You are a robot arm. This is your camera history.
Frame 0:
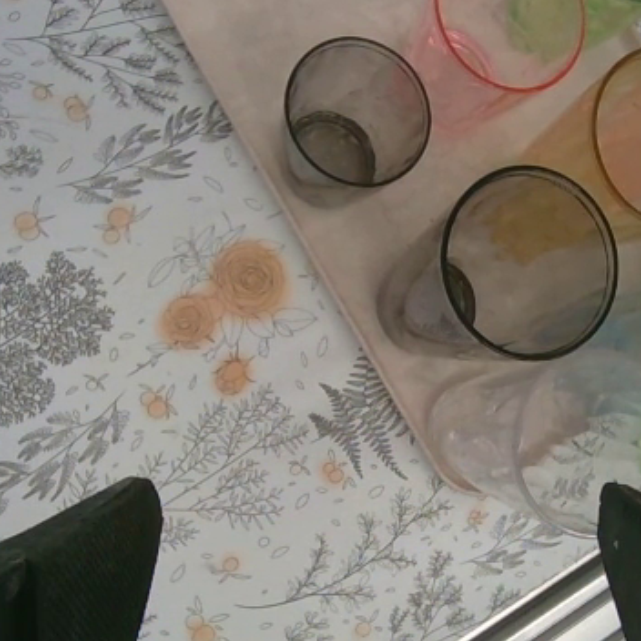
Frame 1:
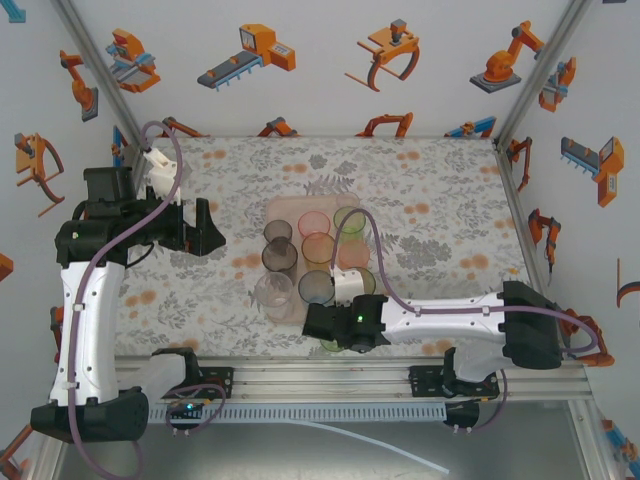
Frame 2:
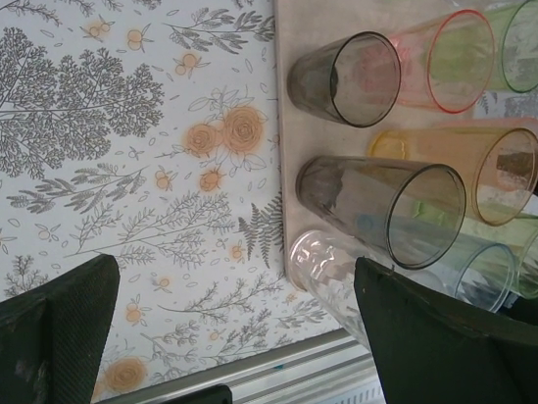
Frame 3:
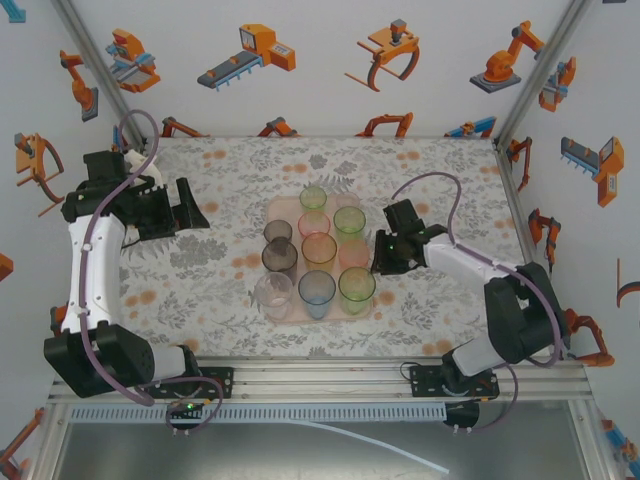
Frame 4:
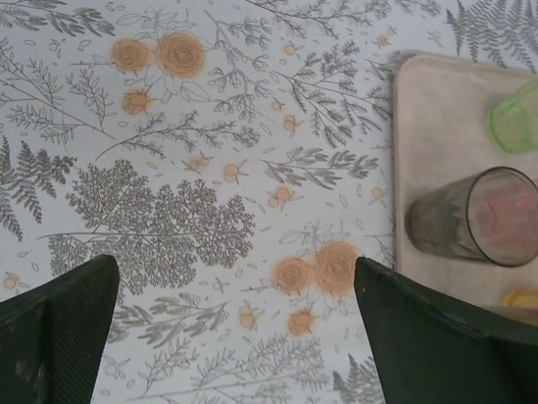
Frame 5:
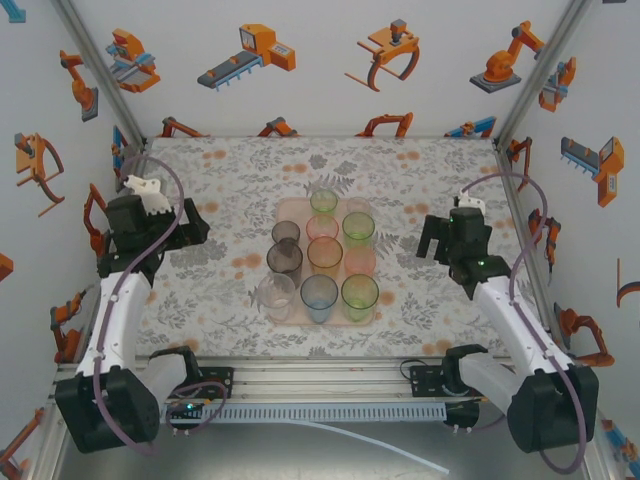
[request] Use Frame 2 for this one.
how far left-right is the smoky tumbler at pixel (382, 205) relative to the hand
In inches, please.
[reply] 4.2 inches right
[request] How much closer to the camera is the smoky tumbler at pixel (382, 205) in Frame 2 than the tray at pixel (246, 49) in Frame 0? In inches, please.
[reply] 5.2 inches
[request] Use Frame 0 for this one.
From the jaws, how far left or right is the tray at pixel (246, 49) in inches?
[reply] 3.0 inches left
